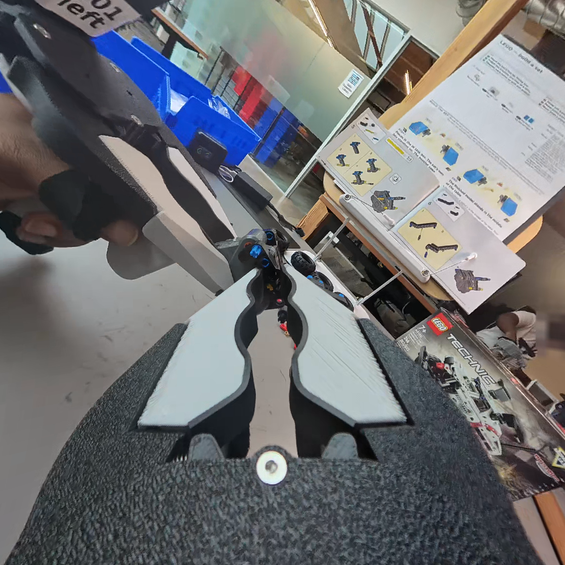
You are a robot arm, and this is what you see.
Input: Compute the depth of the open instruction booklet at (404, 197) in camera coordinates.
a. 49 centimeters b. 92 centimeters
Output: a. 49 centimeters
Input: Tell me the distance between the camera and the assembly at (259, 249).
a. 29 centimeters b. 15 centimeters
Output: b. 15 centimeters
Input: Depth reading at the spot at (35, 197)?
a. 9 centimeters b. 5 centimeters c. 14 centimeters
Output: c. 14 centimeters
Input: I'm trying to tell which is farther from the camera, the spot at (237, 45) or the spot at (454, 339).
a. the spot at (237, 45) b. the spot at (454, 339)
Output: a. the spot at (237, 45)
